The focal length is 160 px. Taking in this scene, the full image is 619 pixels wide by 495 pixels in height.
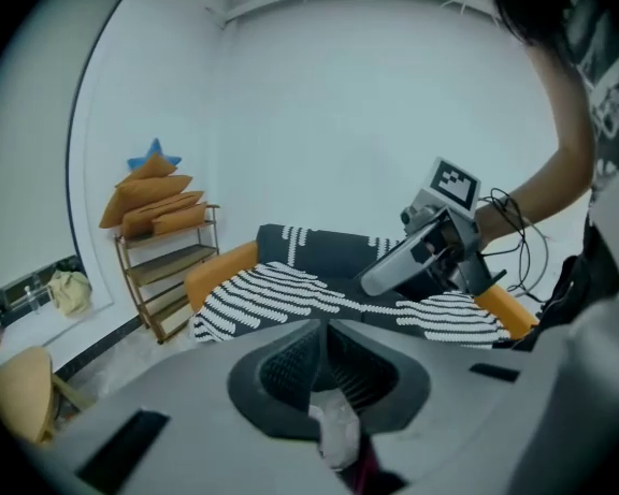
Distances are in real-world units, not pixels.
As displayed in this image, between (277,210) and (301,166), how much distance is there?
36.2 centimetres

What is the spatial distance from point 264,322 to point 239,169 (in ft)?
3.720

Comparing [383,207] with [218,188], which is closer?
[383,207]

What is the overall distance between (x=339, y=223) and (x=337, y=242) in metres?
0.128

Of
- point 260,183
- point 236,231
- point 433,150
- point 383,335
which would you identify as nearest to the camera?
point 383,335

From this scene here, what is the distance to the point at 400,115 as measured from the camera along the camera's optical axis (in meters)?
0.733

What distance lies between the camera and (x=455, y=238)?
0.427 ft

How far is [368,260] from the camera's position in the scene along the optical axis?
986 millimetres

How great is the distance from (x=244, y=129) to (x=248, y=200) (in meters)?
0.575

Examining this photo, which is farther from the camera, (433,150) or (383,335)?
(433,150)

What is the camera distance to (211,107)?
3.313 feet

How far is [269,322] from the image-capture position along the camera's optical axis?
0.667m

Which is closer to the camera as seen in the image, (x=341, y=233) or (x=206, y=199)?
(x=341, y=233)

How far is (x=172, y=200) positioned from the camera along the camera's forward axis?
805 mm

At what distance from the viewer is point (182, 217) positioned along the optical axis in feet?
2.822

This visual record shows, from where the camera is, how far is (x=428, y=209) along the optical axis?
0.153 m

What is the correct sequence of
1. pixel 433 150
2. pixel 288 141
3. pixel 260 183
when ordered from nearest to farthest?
pixel 433 150 < pixel 288 141 < pixel 260 183

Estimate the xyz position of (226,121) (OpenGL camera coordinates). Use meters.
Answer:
(-0.722, 1.045, -1.068)

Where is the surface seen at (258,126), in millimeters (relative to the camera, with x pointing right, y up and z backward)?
(-399, 908, -1013)

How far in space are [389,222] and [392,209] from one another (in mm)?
86

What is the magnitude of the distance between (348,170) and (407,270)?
960 mm

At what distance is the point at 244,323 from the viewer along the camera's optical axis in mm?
665

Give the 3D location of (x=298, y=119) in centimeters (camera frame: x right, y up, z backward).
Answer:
(-9.0, 87.6, -92.5)
